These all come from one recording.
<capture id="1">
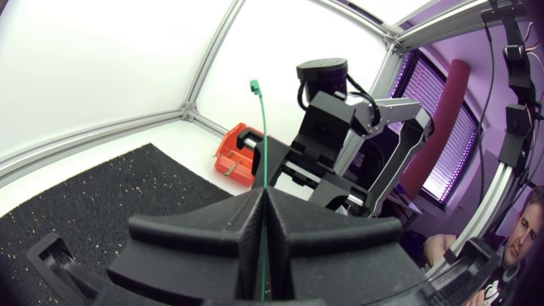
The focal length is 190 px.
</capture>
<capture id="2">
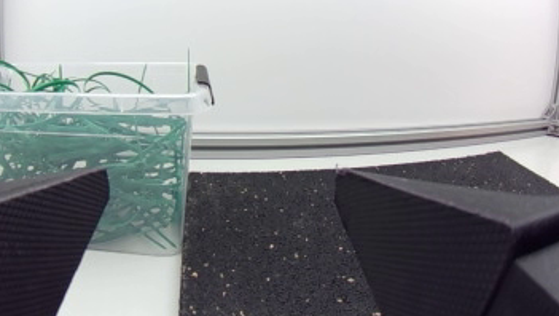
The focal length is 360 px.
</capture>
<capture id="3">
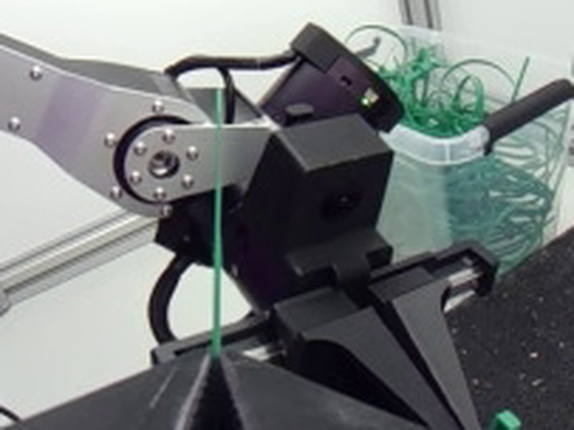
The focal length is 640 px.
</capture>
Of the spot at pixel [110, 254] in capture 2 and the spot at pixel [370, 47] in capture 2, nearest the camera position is the spot at pixel [110, 254] in capture 2.
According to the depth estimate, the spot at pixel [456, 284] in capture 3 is 0.292 m from the camera.
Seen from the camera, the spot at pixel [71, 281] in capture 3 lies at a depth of 0.731 m.
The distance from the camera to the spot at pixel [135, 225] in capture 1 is 0.036 m.
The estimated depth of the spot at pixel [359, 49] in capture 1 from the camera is 0.703 m.
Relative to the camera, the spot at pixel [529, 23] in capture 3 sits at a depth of 0.727 m.
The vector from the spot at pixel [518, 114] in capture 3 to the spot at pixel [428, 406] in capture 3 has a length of 0.307 m.
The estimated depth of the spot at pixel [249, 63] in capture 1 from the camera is 0.788 m.
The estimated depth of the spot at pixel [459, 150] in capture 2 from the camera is 0.699 m.
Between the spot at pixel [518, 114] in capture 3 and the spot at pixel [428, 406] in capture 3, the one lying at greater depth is the spot at pixel [518, 114] in capture 3.
